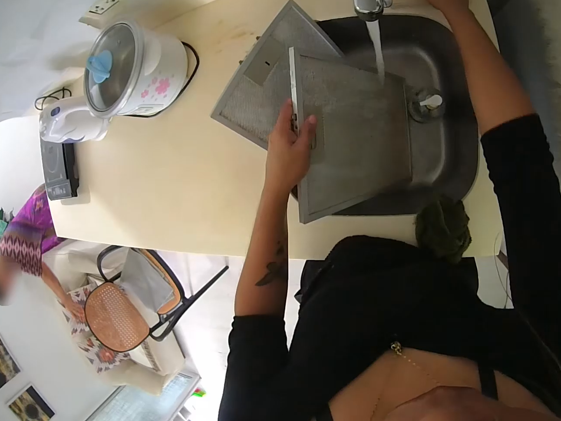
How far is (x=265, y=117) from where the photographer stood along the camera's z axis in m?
0.444

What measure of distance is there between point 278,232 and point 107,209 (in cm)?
67.9

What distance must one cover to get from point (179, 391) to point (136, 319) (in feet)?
3.608

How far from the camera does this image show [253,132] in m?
0.445

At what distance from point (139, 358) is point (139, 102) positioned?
7.137 feet

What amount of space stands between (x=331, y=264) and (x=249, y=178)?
0.238 metres

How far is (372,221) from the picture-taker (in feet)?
1.562

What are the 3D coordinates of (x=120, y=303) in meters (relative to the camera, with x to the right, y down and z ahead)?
(-0.965, 0.554, 1.326)

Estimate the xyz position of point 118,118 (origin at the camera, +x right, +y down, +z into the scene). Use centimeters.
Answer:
(-45.4, -25.2, 61.1)

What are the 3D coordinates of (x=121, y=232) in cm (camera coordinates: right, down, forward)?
(-51.8, 7.1, 75.4)

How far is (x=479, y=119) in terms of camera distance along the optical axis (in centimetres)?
24.5

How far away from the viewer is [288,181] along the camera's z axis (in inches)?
13.51

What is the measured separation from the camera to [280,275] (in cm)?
39.2

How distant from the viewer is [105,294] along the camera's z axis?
1281 mm

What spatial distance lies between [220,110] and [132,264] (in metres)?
1.282

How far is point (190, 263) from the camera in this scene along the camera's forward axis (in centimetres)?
173.0

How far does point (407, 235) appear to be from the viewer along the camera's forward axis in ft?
1.481
